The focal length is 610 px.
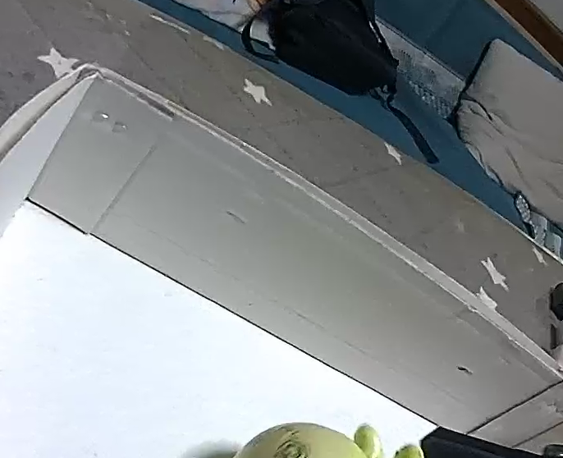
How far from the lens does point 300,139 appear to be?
16.18 inches

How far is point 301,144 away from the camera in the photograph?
1.341 feet

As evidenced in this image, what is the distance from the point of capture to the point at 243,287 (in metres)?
0.245

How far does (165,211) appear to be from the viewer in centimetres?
22.4

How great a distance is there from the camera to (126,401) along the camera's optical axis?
19.7 cm

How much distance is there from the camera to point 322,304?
0.248 m

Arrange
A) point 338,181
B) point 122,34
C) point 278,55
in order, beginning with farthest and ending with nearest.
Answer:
1. point 278,55
2. point 338,181
3. point 122,34

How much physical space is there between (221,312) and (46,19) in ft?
0.692

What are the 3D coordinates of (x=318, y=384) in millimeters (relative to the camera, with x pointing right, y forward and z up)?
(16, 258, -67)

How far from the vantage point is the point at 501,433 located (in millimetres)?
290

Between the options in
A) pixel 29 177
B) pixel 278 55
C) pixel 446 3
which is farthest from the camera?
pixel 446 3

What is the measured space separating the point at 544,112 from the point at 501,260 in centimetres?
153.9

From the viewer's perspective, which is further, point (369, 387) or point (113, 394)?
point (369, 387)

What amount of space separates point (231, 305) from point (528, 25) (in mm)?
2320

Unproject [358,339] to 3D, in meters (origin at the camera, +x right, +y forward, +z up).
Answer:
(0.033, 0.259, -0.047)

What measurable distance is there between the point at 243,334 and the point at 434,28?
5.702ft

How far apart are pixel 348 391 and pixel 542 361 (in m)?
0.092

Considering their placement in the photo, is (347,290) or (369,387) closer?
(347,290)

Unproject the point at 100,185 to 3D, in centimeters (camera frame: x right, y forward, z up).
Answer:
(-6.6, 21.7, 1.7)

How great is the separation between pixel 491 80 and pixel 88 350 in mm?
1850

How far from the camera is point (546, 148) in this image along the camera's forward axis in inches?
73.34

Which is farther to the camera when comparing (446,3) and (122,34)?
(446,3)

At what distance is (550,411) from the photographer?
27.6 cm
